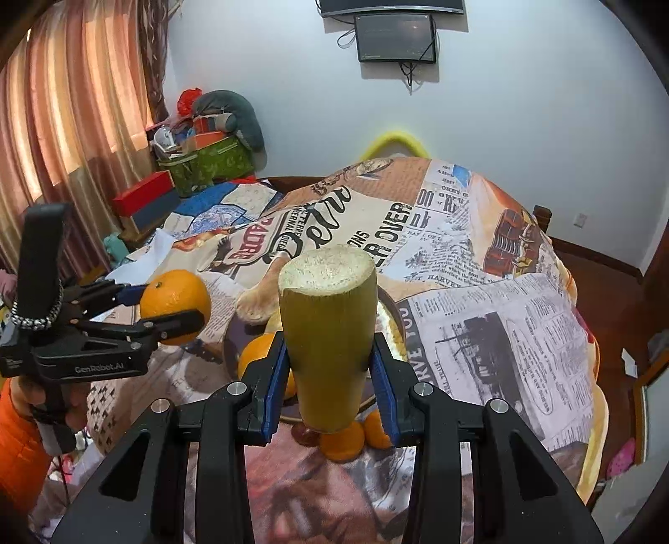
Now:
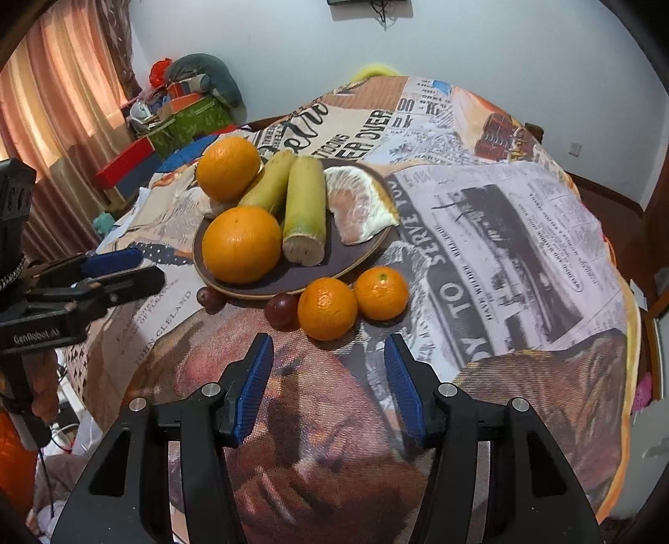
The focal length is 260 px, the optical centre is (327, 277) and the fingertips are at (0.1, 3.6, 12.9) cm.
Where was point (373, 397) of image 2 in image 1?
[368, 499]
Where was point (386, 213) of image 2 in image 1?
[397, 355]
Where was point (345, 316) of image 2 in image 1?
[355, 439]
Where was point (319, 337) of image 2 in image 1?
[334, 458]
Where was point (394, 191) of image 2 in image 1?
[405, 320]
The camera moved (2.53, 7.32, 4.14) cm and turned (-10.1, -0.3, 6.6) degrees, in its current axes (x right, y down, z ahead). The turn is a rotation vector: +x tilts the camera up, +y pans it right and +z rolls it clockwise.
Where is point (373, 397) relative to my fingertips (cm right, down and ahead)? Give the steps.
Match in image 1: (368, 499)
Lens distortion: too large to triangulate
Depth by eye ≈ 12.8 cm
Right of the camera ≈ 2.5 cm
Down from the camera ≈ 6.5 cm
Offset = (right, down, depth) − fingertips = (2.5, 6.5, 12.8) − (0.1, 3.6, 12.9) = (2.4, 2.9, -0.1) cm
If I closed now, would that point be between the fingertips? no
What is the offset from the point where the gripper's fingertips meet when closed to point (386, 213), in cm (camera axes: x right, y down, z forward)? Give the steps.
Match in image 1: (397, 355)
Lens distortion: too large to triangulate
Depth by eye ≈ 19.3 cm
Right of the camera ≈ 4.6 cm
Down from the camera ≈ -5.0 cm
Offset = (right, down, depth) − fingertips = (4.6, -5.0, 19.3) − (0.1, 3.6, 12.9) = (4.5, -8.6, 6.4) cm
If I closed now, would that point be between the fingertips? no
